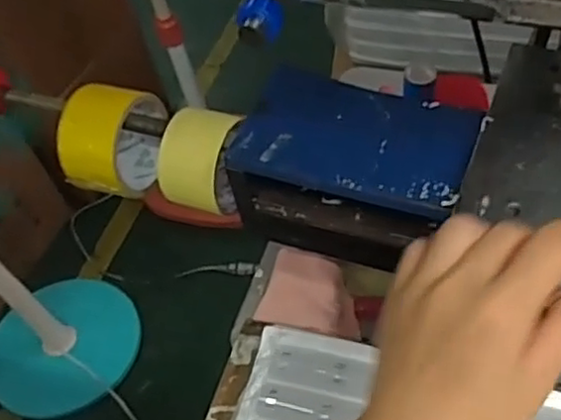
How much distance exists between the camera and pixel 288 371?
43.8 centimetres

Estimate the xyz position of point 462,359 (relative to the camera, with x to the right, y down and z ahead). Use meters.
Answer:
(0.065, 0.053, 0.226)

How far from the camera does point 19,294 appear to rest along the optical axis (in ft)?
3.895

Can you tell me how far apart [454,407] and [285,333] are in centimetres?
23.4

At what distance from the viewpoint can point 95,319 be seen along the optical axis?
128.7 centimetres

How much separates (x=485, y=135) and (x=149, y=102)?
30.8 cm

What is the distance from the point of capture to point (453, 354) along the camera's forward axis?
228 mm

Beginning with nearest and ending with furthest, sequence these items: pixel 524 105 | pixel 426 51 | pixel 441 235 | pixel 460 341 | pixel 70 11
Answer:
pixel 460 341, pixel 441 235, pixel 524 105, pixel 426 51, pixel 70 11

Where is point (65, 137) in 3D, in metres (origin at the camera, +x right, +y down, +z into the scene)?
(-0.172, -0.057, 0.573)

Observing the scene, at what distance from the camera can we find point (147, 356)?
124.5 cm

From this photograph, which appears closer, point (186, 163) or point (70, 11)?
point (186, 163)

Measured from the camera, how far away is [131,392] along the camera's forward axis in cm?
120.8

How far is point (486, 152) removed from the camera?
41.8 centimetres

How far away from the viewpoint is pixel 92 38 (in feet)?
4.350

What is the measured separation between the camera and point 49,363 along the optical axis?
1.233m

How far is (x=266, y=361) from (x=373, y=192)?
0.135 meters

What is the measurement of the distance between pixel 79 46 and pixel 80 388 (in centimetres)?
62.6

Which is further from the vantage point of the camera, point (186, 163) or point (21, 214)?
point (21, 214)

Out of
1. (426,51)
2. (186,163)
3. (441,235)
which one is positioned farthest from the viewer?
(426,51)

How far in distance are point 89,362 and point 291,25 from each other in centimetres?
72.1

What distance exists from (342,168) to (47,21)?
960mm

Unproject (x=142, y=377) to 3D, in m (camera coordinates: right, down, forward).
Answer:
(-0.247, 0.308, 1.225)

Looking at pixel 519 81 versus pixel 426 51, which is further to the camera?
pixel 426 51
